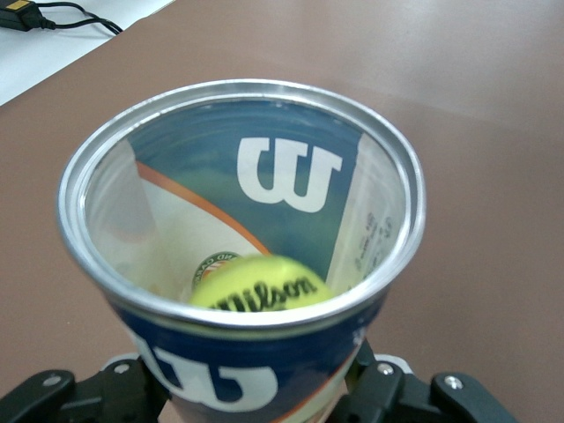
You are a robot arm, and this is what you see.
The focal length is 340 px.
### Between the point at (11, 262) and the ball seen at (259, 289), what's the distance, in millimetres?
From the point at (11, 262) to the ball seen at (259, 289) it is 258 mm.

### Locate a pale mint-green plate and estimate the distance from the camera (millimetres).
There isn't a pale mint-green plate in this view.

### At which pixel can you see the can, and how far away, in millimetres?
(291, 167), 138 mm

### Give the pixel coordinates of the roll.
I can't find the roll in this picture.

